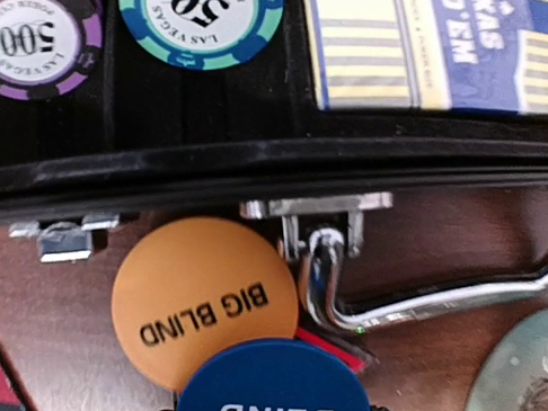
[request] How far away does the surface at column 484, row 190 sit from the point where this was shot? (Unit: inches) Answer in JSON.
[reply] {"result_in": 4.6}
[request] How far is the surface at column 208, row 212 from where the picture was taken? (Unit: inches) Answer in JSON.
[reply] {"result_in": 3.8}
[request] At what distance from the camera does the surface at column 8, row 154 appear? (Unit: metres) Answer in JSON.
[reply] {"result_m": 0.088}
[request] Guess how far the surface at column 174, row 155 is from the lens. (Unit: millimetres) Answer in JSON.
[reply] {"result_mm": 71}
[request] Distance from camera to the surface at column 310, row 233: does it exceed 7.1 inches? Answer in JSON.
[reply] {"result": false}
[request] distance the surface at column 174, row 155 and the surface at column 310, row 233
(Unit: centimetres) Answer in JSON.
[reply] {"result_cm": 3.4}
